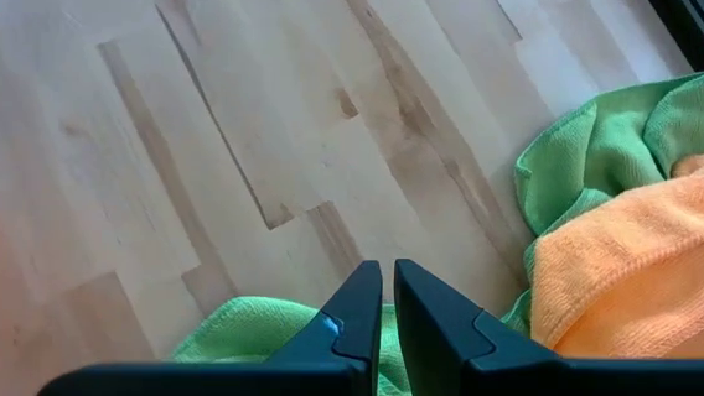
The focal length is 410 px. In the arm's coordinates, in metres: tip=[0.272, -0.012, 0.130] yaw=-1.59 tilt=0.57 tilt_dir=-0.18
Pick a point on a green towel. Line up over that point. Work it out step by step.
Green towel: at (609, 151)
Going straight down, the gripper lands at: (351, 289)
Error right in the picture ~ 0.176 m
Error up in the picture ~ 0.093 m
Picture right, in the arm's axes = (cos(yaw), sin(yaw)) = (cos(-1.59), sin(-1.59)) = (-0.019, -1.000)
Picture up, in the arm's axes = (-sin(yaw), cos(yaw)) = (1.000, -0.019)
Move = error right * picture right + error up * picture up = 0.176 * (-0.019, -1.000) + 0.093 * (1.000, -0.019) = (0.090, -0.178) m
Goal = tip + move = (0.272, -0.012) + (0.090, -0.178) = (0.362, -0.190) m
Distance to move = sqrt(0.090**2 + (-0.178)**2) = 0.199 m
Lined up already (within 0.02 m)? 0.199 >= 0.02, so no
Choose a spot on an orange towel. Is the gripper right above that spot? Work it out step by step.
Orange towel: at (645, 272)
Going straight down, the gripper lands at: (351, 289)
Error right in the picture ~ 0.148 m
Error up in the picture ~ 0.008 m
Picture right, in the arm's axes = (cos(yaw), sin(yaw)) = (cos(-1.59), sin(-1.59)) = (-0.019, -1.000)
Picture up, in the arm's axes = (-sin(yaw), cos(yaw)) = (1.000, -0.019)
Move = error right * picture right + error up * picture up = 0.148 * (-0.019, -1.000) + 0.008 * (1.000, -0.019) = (0.005, -0.148) m
Goal = tip + move = (0.272, -0.012) + (0.005, -0.148) = (0.277, -0.160) m
Distance to move = sqrt(0.005**2 + (-0.148)**2) = 0.148 m
Lined up (within 0.02 m)? 0.148 >= 0.02, so no
